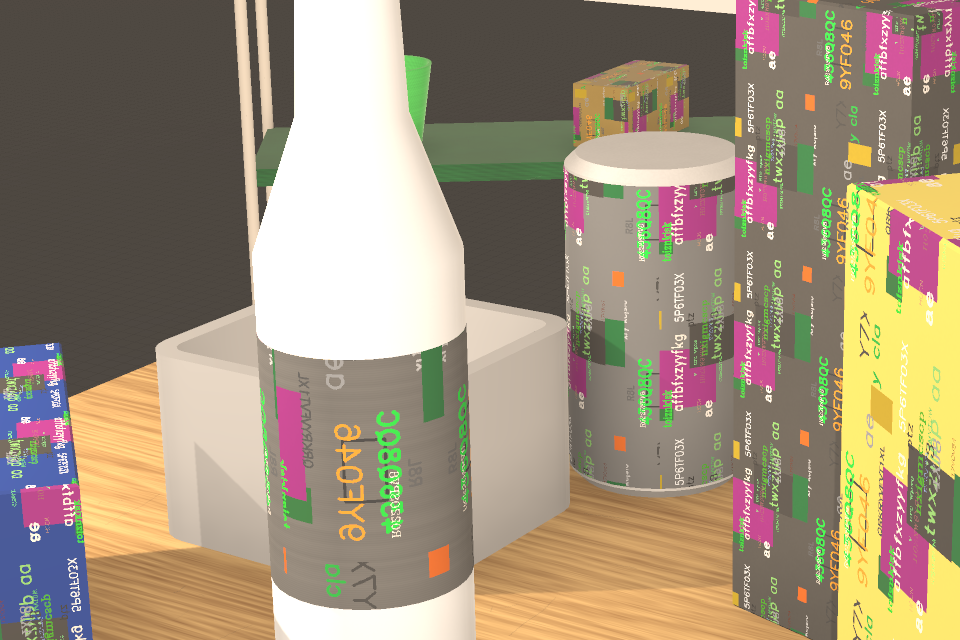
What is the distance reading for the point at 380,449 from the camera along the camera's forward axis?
64.3cm

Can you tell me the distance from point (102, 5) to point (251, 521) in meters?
5.354

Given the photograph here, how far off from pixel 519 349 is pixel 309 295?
6.59 inches

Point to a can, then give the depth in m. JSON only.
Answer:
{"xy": [651, 311], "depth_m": 0.810}

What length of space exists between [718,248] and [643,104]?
1554 mm

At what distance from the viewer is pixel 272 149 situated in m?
2.397

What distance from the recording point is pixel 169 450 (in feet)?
2.631

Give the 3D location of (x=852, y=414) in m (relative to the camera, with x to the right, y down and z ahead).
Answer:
(0.082, 0.021, 0.511)

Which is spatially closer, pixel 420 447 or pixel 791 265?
pixel 420 447

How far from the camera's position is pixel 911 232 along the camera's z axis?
47.0 centimetres

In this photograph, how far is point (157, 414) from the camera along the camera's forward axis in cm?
93.5

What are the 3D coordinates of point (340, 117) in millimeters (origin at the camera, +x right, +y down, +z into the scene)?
(-38, -55, 628)

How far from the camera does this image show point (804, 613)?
720 millimetres

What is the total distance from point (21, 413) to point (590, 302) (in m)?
0.216

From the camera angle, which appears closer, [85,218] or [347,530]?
[347,530]

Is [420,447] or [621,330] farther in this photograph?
[621,330]

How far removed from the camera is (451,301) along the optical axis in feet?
2.118

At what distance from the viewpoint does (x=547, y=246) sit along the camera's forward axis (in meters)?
3.722
